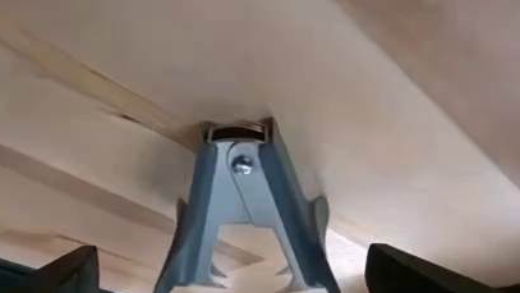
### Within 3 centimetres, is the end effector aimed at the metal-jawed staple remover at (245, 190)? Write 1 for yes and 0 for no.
1

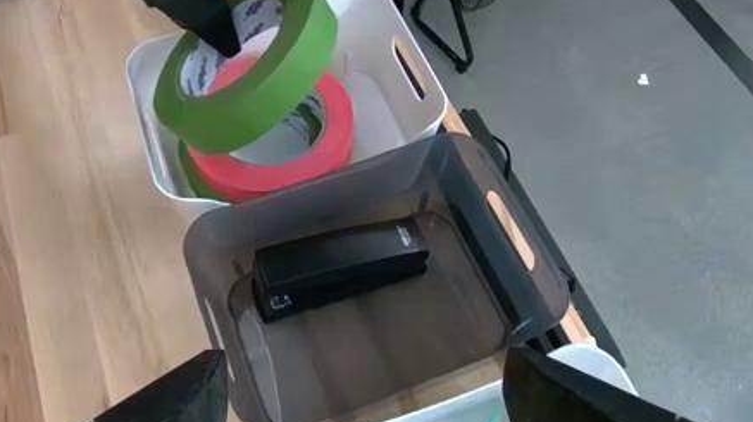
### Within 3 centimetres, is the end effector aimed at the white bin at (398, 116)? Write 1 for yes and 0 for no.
0

